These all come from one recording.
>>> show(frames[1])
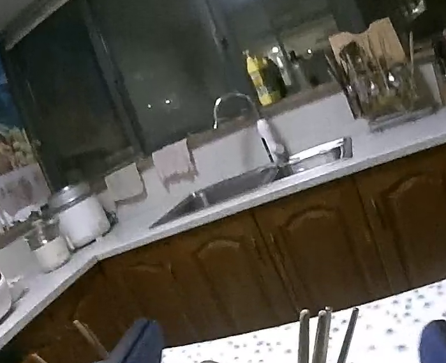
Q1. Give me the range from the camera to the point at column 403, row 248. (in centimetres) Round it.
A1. 117 cm

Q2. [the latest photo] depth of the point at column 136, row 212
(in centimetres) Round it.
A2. 207 cm

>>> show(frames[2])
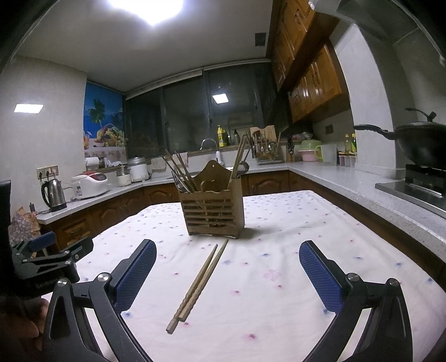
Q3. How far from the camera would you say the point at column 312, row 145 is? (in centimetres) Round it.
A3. 161 cm

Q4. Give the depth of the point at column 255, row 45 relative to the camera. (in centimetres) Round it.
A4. 150 cm

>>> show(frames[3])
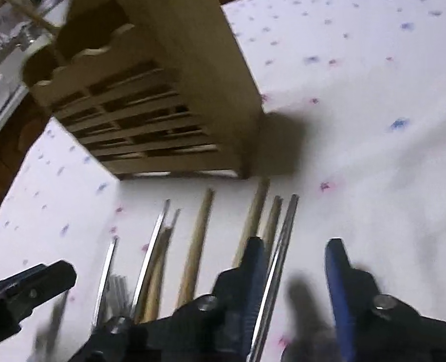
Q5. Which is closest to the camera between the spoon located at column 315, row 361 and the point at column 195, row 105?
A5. the spoon located at column 315, row 361

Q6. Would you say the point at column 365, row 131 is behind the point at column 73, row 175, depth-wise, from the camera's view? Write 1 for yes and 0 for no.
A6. 0

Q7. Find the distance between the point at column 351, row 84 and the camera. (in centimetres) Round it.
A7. 20 cm

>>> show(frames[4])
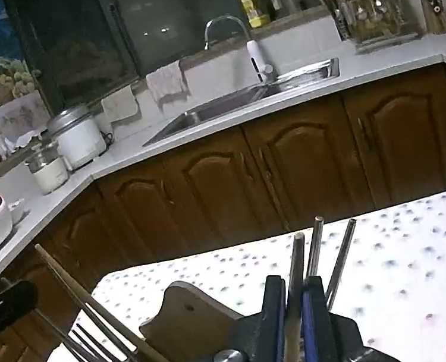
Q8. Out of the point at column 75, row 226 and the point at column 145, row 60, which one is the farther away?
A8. the point at column 145, row 60

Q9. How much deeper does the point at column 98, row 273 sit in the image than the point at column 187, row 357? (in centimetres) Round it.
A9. 117 cm

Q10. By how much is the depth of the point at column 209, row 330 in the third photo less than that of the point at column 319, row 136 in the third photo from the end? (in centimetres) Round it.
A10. 169 cm

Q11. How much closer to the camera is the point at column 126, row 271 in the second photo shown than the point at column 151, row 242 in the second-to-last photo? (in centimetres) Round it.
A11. 13 cm

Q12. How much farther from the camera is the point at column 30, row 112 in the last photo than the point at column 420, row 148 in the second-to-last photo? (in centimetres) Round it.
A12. 193 cm

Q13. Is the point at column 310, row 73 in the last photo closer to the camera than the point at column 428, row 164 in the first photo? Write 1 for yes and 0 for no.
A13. 0

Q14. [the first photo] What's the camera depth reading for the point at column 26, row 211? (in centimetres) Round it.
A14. 195 cm

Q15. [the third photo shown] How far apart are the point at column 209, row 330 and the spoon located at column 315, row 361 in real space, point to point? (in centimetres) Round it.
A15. 7 cm

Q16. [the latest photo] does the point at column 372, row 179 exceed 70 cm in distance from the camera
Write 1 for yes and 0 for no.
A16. 1

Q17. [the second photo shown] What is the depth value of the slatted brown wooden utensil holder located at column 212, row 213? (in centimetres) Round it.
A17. 40 cm

